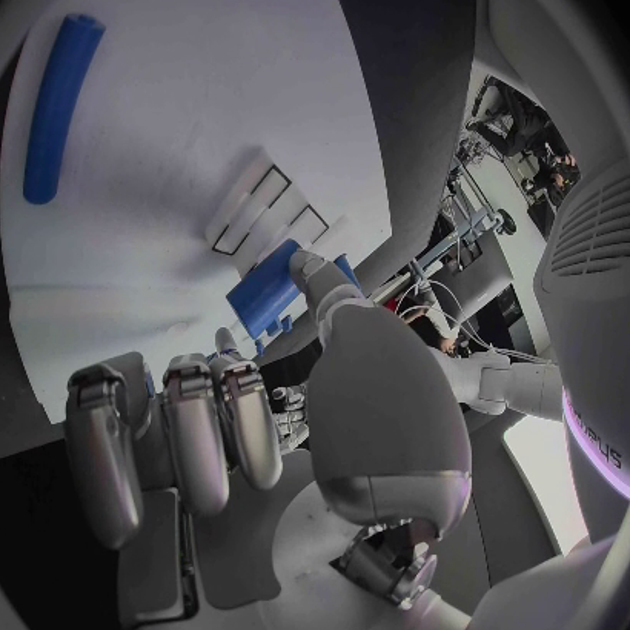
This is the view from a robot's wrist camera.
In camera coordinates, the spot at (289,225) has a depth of 13.6 centimetres.
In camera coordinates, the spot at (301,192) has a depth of 13.6 centimetres.
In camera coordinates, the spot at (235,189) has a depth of 10.2 centimetres.
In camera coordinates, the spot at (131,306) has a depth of 10.8 centimetres.
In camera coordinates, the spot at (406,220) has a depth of 31.1 centimetres.
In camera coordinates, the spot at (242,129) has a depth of 7.9 centimetres.
